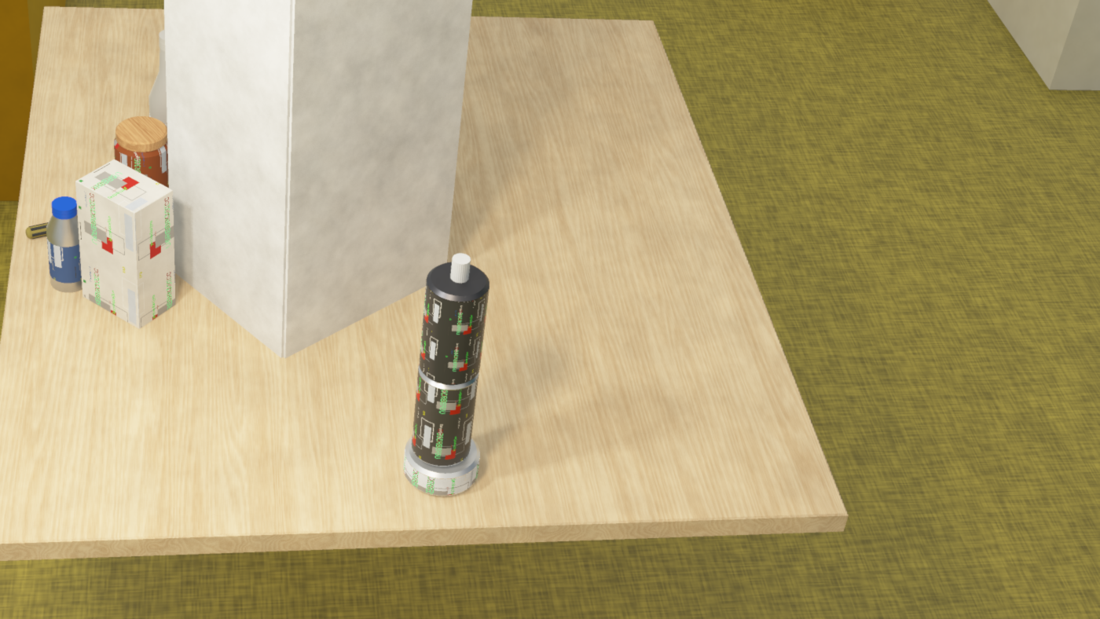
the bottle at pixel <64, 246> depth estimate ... 7.0 ft
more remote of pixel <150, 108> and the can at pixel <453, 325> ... pixel <150, 108>
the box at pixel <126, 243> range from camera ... 6.8 ft
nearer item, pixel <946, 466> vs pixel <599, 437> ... pixel <599, 437>
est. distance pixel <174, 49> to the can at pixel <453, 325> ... 1.6 ft
